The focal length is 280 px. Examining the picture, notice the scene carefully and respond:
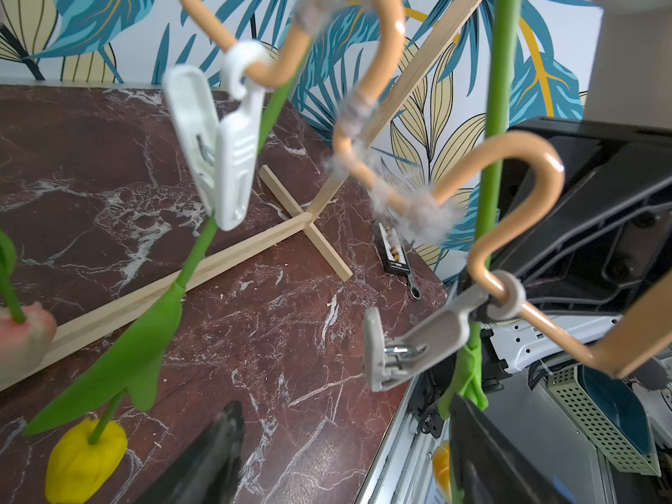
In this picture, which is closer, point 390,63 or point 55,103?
point 390,63

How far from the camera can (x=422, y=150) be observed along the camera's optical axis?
28.01 inches

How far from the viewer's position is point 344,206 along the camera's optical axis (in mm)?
696

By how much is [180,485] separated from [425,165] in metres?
0.755

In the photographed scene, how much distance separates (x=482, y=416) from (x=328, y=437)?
0.369m

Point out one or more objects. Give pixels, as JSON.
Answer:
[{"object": "yellow tulip", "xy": [85, 462]}, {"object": "white clothespin", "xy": [226, 148]}, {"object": "pink tulip", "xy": [11, 336]}, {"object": "grey clothespin", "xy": [423, 340]}]

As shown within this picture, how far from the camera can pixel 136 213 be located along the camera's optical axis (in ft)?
1.350

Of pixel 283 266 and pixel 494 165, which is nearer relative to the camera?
pixel 494 165

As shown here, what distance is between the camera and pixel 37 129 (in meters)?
0.401

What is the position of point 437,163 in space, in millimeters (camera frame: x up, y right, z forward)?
(210, 259, 704)

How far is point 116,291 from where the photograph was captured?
0.350 meters

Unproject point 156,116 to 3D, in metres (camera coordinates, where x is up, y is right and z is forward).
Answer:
(0.230, -0.323, 0.524)

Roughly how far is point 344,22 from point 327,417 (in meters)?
0.818

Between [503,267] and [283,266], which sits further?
[283,266]

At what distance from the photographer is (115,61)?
0.513 meters

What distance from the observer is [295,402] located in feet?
1.283

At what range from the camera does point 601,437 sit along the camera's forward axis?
70.8 centimetres

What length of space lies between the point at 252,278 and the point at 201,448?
1.296 ft
